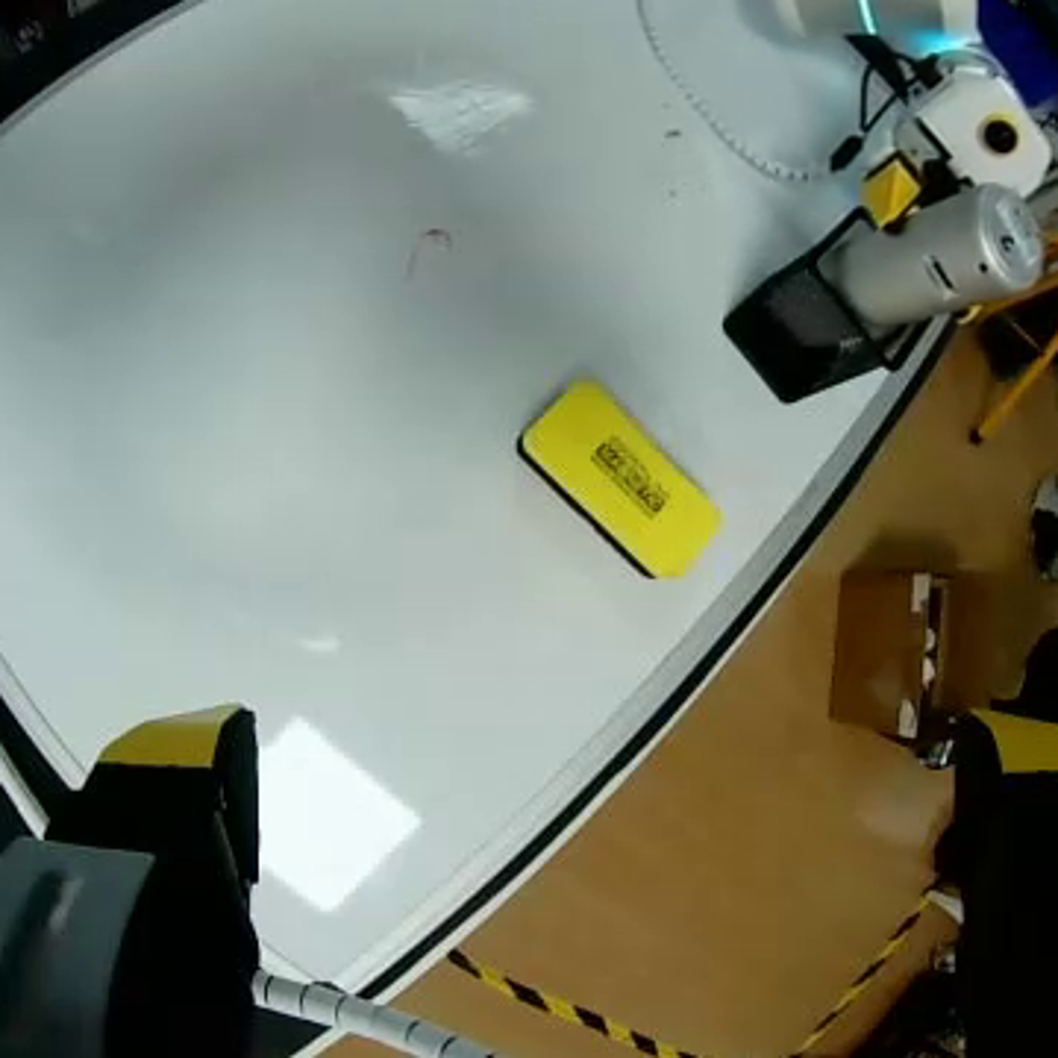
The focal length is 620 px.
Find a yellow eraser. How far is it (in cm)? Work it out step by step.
Location: (586, 448)
Opposite edges: (550, 409), (695, 554)
Span in the image = √((695 - 550)² + (554 - 409)²) = 205 px
True span ≈ 10.7 cm
Distance from the camera = focal length · true span / span in the image = 620 · 10.7 / 205 = 32.4 cm
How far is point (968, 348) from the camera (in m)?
1.674
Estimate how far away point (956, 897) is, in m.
1.266
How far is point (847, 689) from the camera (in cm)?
122.7
